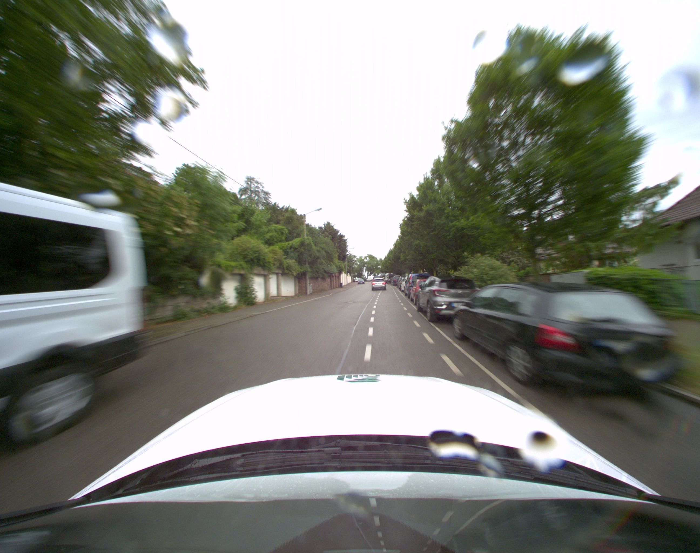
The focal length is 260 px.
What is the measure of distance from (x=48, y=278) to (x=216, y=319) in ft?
26.9

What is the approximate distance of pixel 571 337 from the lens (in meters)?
3.17

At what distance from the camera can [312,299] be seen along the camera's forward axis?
20.9 m

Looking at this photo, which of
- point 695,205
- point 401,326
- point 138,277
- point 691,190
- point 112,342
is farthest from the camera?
point 691,190

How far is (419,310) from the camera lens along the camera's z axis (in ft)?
37.8

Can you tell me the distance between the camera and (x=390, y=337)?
6.58m

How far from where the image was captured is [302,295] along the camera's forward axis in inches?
1056

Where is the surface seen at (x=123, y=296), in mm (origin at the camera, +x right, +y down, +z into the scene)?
(-3019, 278, 3420)

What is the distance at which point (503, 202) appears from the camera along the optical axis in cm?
651

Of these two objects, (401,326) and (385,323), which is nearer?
(401,326)

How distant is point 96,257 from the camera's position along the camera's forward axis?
3.23m

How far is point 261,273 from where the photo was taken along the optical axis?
19.6 meters

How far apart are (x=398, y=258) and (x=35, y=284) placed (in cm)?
4327

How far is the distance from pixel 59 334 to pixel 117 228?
139cm

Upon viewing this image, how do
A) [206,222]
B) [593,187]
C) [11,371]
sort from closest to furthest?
[11,371]
[593,187]
[206,222]

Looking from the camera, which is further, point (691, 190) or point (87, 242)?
point (691, 190)

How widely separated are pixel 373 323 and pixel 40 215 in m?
7.44

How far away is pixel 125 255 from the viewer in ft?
11.4

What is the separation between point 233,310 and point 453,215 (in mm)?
12599

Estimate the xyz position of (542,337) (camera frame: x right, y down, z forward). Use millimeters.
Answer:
(2395, 782, 3344)

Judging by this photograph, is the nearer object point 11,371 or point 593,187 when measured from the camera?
point 11,371

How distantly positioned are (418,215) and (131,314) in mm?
13697

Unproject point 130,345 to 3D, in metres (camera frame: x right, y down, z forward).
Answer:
(-2.94, 0.91, 3.43)
